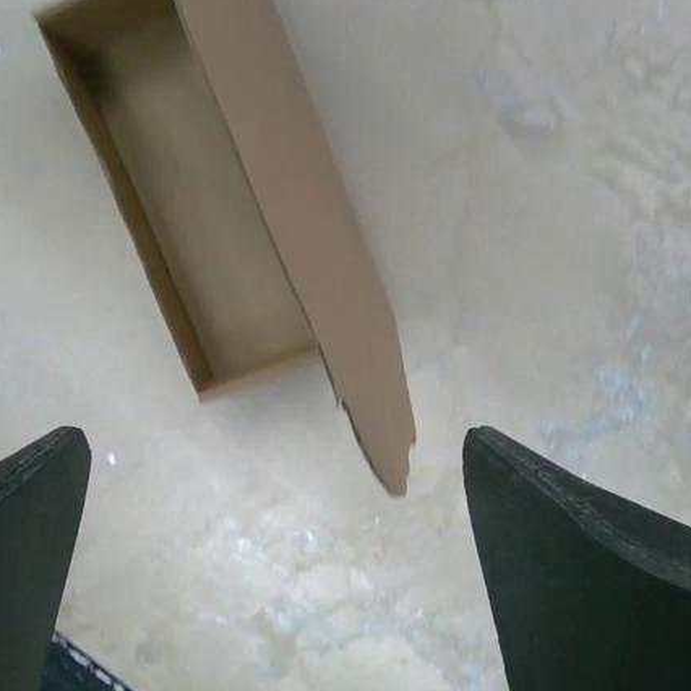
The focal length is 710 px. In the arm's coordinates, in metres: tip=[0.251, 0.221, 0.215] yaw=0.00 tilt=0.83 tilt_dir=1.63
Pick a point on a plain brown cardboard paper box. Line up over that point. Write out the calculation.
Plain brown cardboard paper box: at (169, 46)
Spot straight below the gripper: (304, 368)
Error right in the picture ≈ -0.064 m
Error up in the picture ≈ 0.155 m
Picture right, in the arm's axes = (cos(yaw), sin(yaw)) = (cos(0.00), sin(0.00)) = (1.000, 0.000)
Picture up, in the arm's axes = (-sin(yaw), cos(yaw)) = (0.000, 1.000)
Move = error right * picture right + error up * picture up = -0.064 * (1.000, 0.000) + 0.155 * (0.000, 1.000) = (-0.064, 0.155) m
Goal = tip + move = (0.251, 0.221) + (-0.064, 0.155) = (0.187, 0.376) m
Length of the move = sqrt((-0.064)^2 + 0.155^2) = 0.168 m
Lined up before moving (within 0.02 m)? 0.168 >= 0.02, so no
